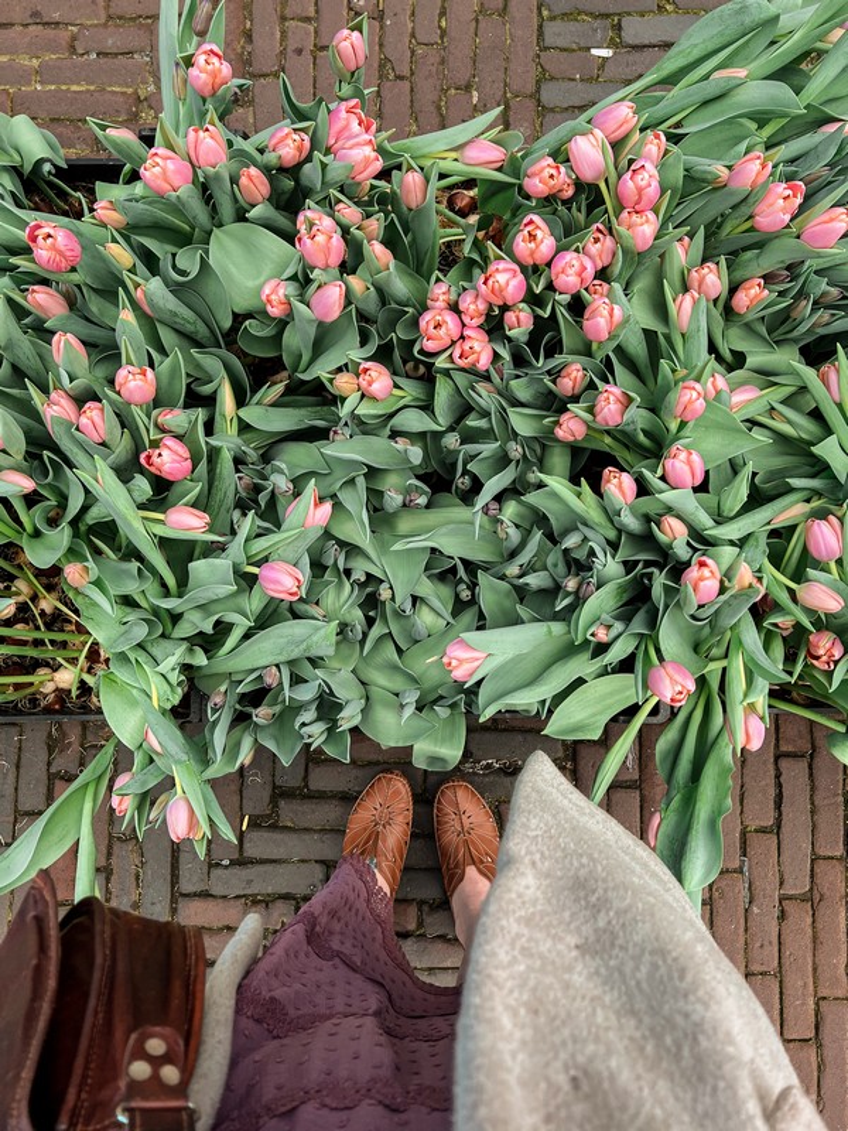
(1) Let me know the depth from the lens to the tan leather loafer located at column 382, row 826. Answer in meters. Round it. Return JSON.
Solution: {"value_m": 1.61}
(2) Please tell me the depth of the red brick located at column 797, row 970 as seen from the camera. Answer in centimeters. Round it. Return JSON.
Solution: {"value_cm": 169}
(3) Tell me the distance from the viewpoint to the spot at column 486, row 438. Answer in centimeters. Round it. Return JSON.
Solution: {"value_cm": 128}
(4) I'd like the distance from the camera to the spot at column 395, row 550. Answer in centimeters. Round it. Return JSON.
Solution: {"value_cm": 127}
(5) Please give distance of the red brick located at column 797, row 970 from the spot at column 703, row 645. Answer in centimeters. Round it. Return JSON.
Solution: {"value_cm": 71}
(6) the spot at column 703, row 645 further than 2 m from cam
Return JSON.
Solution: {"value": false}
